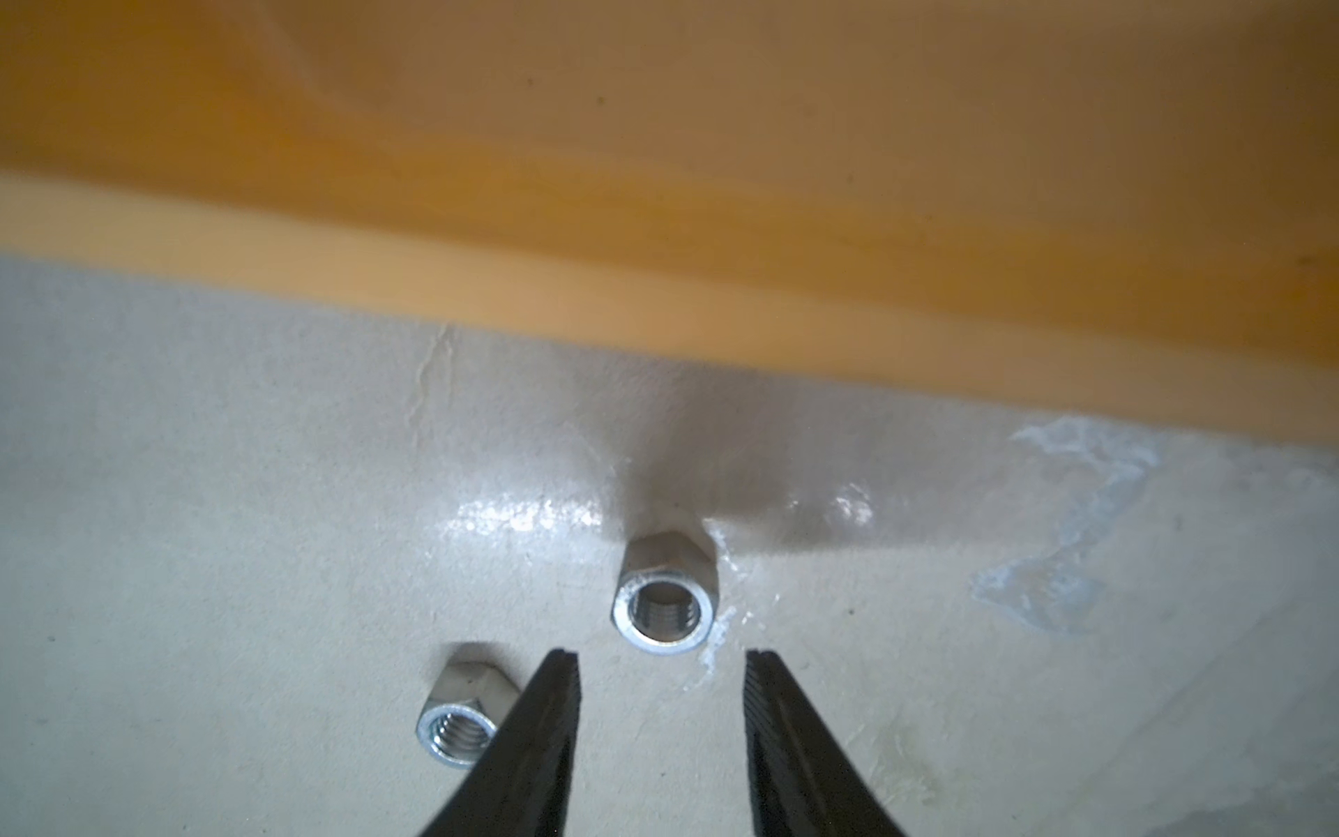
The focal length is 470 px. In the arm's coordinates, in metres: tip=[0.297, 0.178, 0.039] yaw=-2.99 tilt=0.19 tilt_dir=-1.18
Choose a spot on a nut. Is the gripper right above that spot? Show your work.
Nut: at (664, 605)
Spot straight below the gripper: (668, 603)
Offset right in the picture ≈ -0.001 m
Offset up in the picture ≈ -0.003 m
Picture right, in the arm's axes = (cos(yaw), sin(yaw)) = (cos(-2.99), sin(-2.99)) = (-0.989, -0.151)
Picture up, in the arm's axes = (-sin(yaw), cos(yaw)) = (0.151, -0.989)
Move = offset right × picture right + offset up × picture up = -0.001 × (-0.989, -0.151) + (-0.003) × (0.151, -0.989) = (0.001, 0.003) m
New position = tip + move = (0.297, 0.178) + (0.001, 0.003) = (0.298, 0.181) m
Distance to move = √(0.001² + 0.003²) = 0.003 m
Lined up (within 0.02 m)? 0.003 < 0.02, so yes
